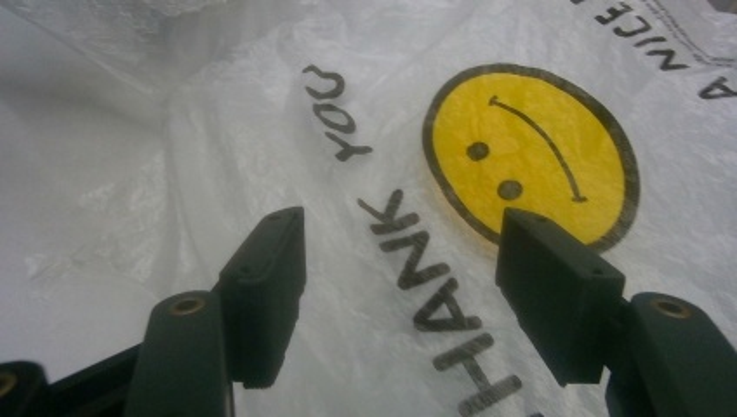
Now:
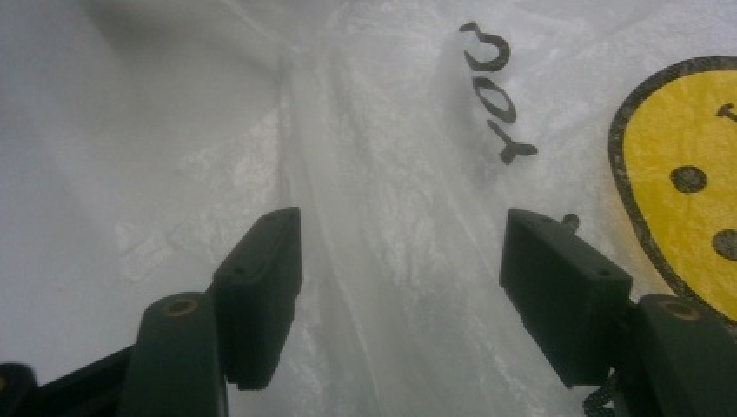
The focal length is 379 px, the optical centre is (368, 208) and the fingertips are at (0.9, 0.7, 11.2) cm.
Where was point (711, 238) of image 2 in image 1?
[496, 188]
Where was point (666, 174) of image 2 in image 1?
[462, 150]
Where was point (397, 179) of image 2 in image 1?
[257, 184]
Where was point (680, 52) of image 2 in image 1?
[458, 66]
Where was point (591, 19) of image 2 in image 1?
[403, 51]
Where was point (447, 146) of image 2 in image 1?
[296, 155]
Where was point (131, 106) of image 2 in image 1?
[34, 160]
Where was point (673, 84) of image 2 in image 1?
[459, 88]
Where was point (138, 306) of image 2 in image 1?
[48, 319]
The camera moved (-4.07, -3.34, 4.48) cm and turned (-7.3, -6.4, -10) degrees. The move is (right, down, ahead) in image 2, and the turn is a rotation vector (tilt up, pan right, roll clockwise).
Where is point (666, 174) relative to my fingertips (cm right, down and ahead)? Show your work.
Match in image 1: (462, 150)
Lens distortion: small
With the camera's turn undone = (462, 150) rotated by (7.3, 6.4, 10) degrees = (525, 119)
Parallax in x = 525 - 666 = -141 px
Pixels from centre = 525 - 368 = 157 px
Depth = (focal length * move right - pixels from centre * move ahead) / parallax = (379 * (-4.07) - 157 * 4.48) / (-141) = (-1542.53 - 703.36) / (-141) = -2245.89 / (-141) = 15.9 cm
Right of the camera ≈ 12.7 cm
Down from the camera ≈ -1.4 cm
From the fingertips = (right, down, depth) - fingertips = (12.7, -1.4, 15.9) - (0.9, 0.7, 11.2) = (11.8, -2.1, 4.7) cm
Between the fingers? no
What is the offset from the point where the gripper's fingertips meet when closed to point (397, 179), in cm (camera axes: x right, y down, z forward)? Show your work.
Match in image 1: (257, 184)
Lens distortion: small
With the camera's turn undone = (257, 184) rotated by (7.3, 6.4, 10) degrees = (310, 121)
Parallax in x = 310 - 397 = -87 px
Pixels from centre = 310 - 368 = -58 px
Depth = (focal length * move right - pixels from centre * move ahead) / parallax = (379 * (-4.07) - (-58) * 4.48) / (-87) = (-1542.53 - (-259.84)) / (-87) = -1282.69 / (-87) = 14.7 cm
Right of the camera = (x - centre x) * depth / focal length = (397 - 368) * 14.7 / 379 = 1.1 cm
Down from the camera = (y - centre y) * depth / focal length = (179 - 208) * 14.7 / 379 = -1.1 cm
From the fingertips = (right, down, depth) - fingertips = (1.1, -1.1, 14.7) - (0.9, 0.7, 11.2) = (0.2, -1.8, 3.5) cm
Between the fingers? no
